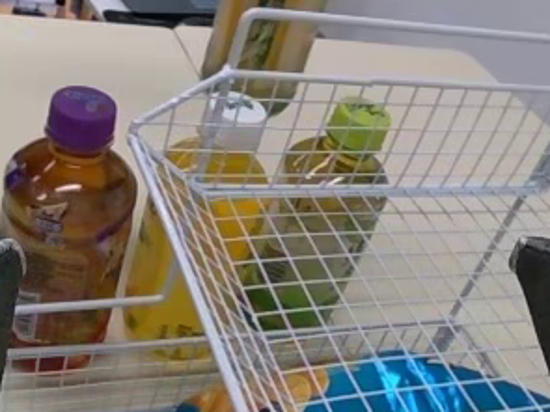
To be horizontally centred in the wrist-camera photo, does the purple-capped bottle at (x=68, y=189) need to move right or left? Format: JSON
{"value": "right"}

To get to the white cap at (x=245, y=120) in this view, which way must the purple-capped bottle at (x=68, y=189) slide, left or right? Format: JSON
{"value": "right"}

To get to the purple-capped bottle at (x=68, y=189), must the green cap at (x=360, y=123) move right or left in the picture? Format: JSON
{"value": "left"}

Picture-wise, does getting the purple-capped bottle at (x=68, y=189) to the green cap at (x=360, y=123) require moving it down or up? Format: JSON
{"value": "up"}

